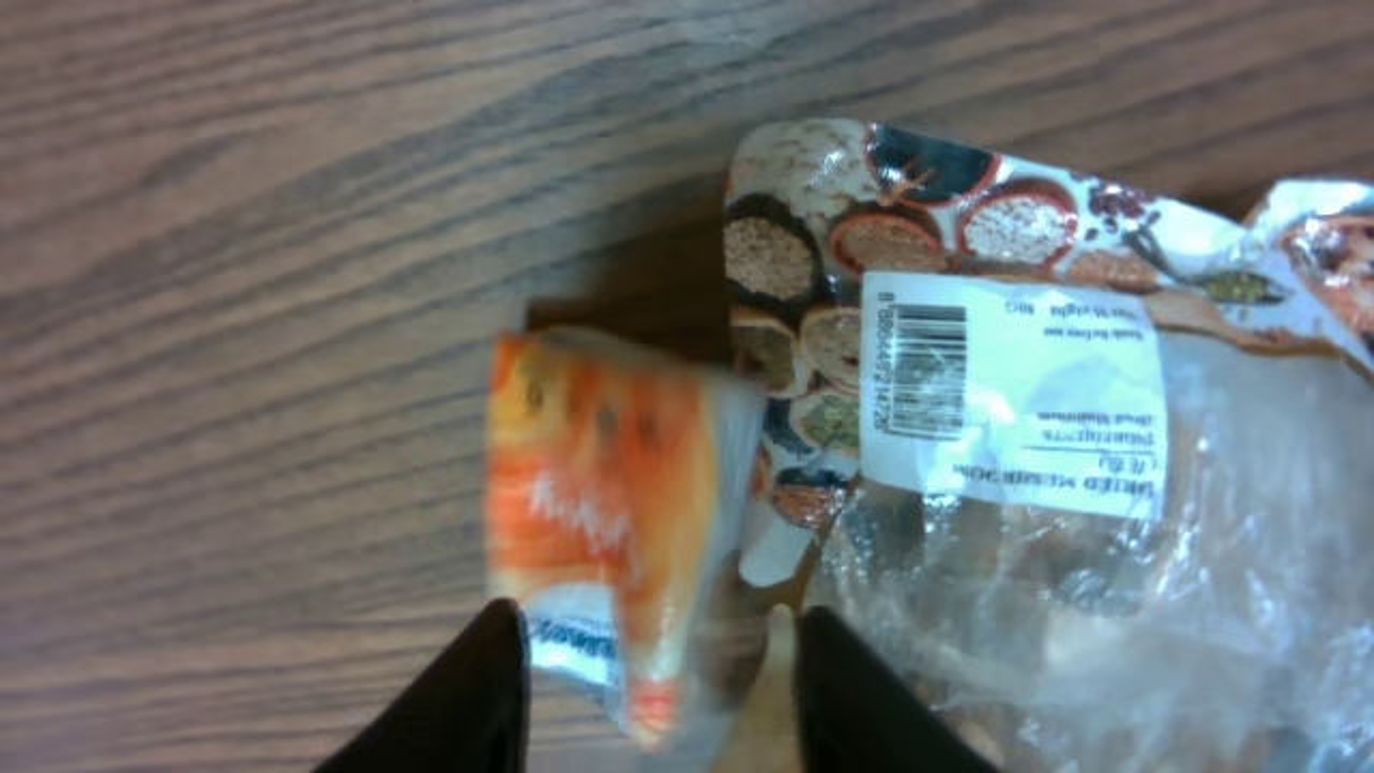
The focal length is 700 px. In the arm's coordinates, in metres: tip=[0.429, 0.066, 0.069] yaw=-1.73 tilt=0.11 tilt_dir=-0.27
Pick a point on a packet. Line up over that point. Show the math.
Packet: pixel (1057, 355)
Where the gripper would land: (678, 431)
Offset right in the image ≈ 0.064 m
Offset up in the image ≈ 0.031 m
Image right, in the arm's axes = (cos(yaw), sin(yaw)) = (cos(-1.73), sin(-1.73)) = (-0.159, -0.987)
Image up, in the arm's axes = (-sin(yaw), cos(yaw)) = (0.987, -0.159)
Move = offset right × image right + offset up × image up = 0.064 × (-0.159, -0.987) + 0.031 × (0.987, -0.159) = (0.020, -0.068) m
New position = tip + move = (0.429, 0.066) + (0.020, -0.068) = (0.449, -0.002) m
Distance to move = √(0.020² + (-0.068)²) = 0.071 m
Lined up before the move (within 0.02 m)? 0.071 ≥ 0.02, so no
